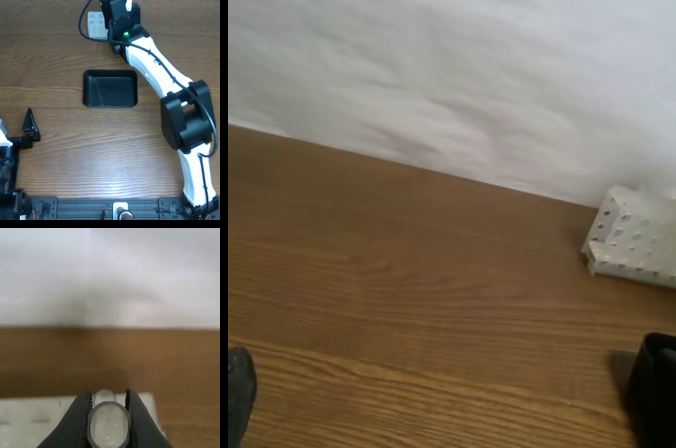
From where the picture was taken, the rack at x=670, y=243 is about 465 millimetres away.
The horizontal offset in the image from the tool tip to the rack at x=670, y=243 is 235 millimetres right.
